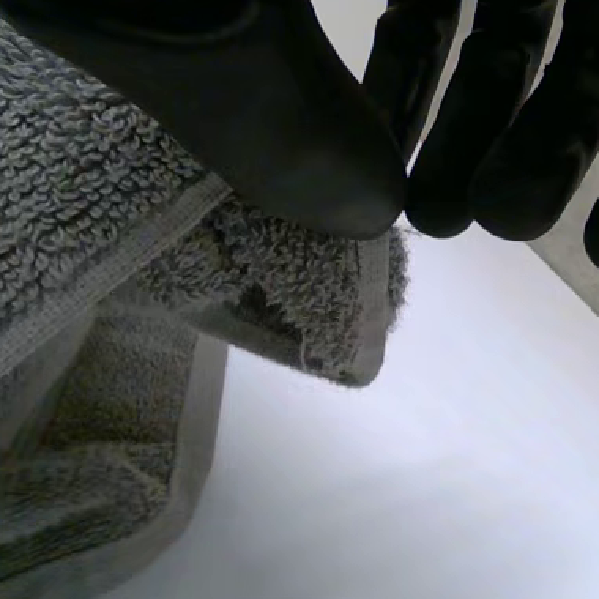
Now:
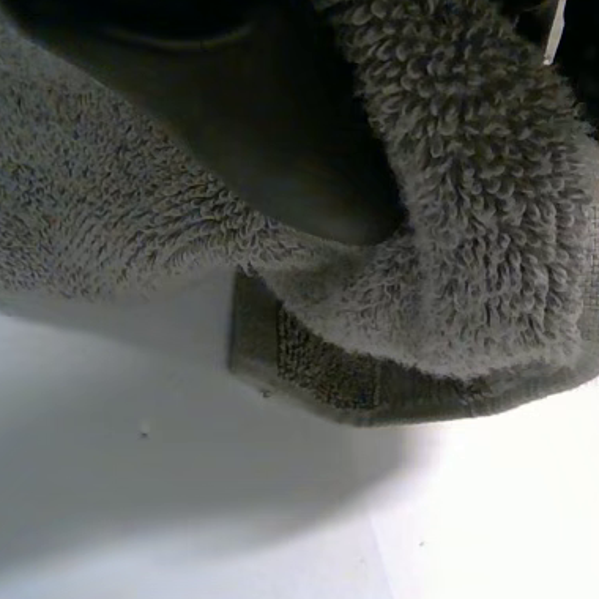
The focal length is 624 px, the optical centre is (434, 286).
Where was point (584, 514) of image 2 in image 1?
out of view
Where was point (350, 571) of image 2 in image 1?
out of view
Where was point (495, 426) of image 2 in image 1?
out of view
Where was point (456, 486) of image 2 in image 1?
out of view
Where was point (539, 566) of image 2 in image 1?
out of view
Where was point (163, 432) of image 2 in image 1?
out of view
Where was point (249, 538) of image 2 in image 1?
out of view
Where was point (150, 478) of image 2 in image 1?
out of view
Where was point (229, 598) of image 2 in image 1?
out of view
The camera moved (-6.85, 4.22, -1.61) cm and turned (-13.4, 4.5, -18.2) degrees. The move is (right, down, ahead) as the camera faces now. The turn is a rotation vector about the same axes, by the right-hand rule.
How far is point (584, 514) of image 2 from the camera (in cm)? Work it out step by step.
Match in image 1: out of view, so can't triangulate
Depth by eye ≈ 33.9 cm
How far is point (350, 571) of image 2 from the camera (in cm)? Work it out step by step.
Match in image 1: out of view, so can't triangulate
Depth by eye ≈ 20.5 cm
